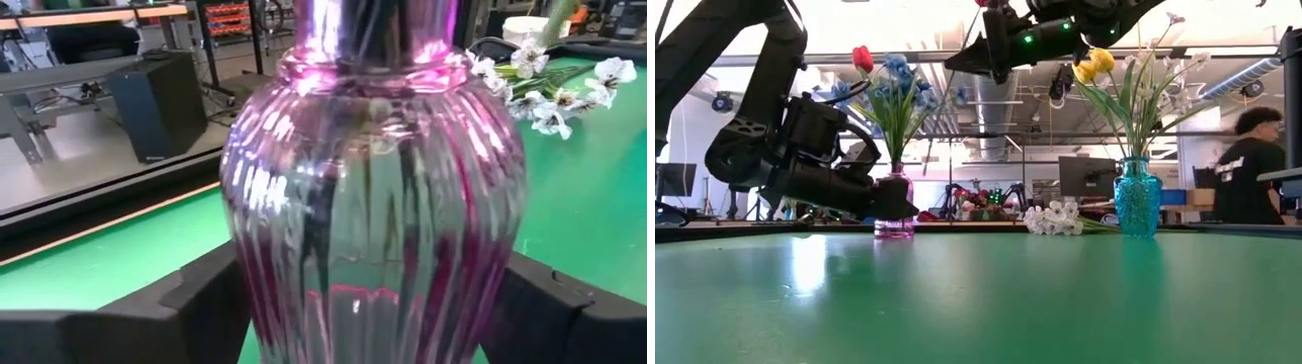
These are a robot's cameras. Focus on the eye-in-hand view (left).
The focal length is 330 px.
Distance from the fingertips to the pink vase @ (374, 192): 5.8 centimeters.
